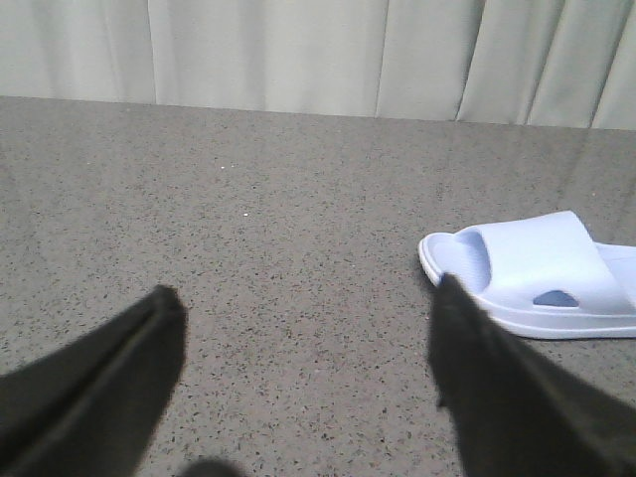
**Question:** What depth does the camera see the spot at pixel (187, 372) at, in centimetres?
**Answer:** 32.1

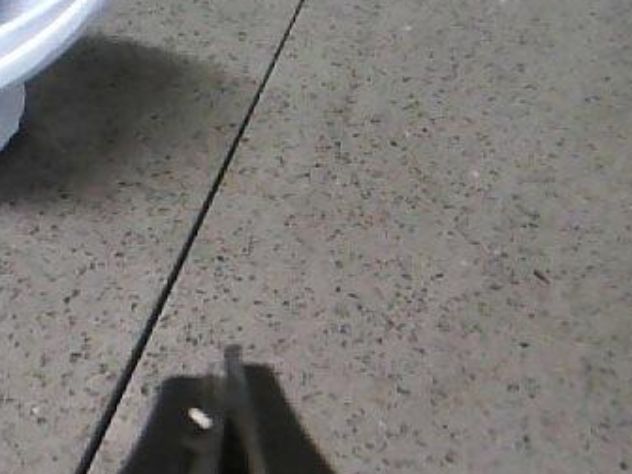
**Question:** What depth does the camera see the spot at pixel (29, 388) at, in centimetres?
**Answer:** 28.1

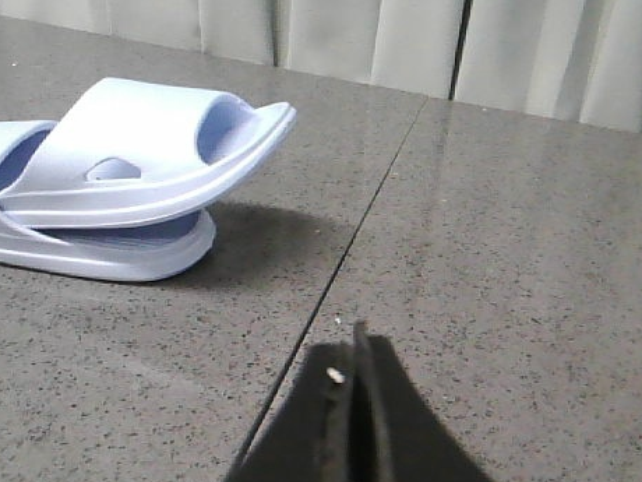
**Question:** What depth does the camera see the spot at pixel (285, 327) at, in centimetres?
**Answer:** 38.2

